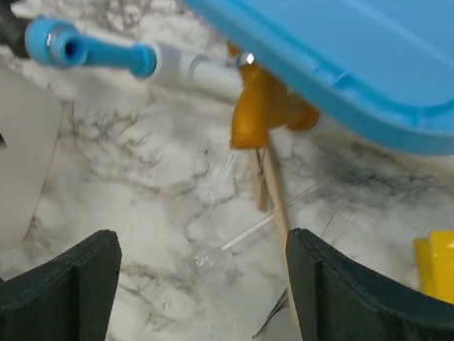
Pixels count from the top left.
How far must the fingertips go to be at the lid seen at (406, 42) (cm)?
12.8 cm
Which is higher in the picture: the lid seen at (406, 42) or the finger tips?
the lid seen at (406, 42)
